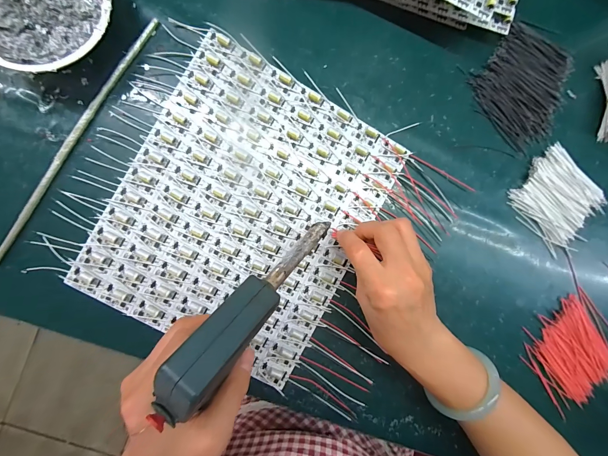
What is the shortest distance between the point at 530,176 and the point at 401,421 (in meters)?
0.309

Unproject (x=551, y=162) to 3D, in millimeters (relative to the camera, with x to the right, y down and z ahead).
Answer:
(275, -74, 324)

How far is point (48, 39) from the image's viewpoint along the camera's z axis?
26.0 cm

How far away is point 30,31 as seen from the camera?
0.258 meters

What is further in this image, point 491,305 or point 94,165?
point 491,305

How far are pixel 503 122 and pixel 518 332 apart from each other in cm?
23.9

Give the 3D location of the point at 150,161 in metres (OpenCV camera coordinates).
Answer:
(-0.153, -0.066, 0.280)

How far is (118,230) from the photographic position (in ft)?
0.917

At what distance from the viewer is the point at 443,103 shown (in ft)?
1.036

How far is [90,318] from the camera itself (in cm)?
27.9

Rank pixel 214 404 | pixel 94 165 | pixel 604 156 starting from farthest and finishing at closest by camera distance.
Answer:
pixel 604 156
pixel 94 165
pixel 214 404

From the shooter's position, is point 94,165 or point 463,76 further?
point 463,76

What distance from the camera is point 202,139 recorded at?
0.932ft

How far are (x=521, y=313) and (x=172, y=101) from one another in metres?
0.443

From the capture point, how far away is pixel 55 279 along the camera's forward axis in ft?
0.903

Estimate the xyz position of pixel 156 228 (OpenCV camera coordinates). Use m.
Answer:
(-0.148, 0.000, 0.282)

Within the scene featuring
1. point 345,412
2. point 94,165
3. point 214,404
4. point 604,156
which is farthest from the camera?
point 604,156

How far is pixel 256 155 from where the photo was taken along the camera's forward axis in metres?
0.291

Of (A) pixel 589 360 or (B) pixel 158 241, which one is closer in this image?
(B) pixel 158 241

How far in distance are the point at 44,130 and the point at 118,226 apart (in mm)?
115

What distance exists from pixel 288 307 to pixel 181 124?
8.52 inches

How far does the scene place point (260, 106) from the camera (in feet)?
0.951

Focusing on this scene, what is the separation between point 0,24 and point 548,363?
0.655 meters
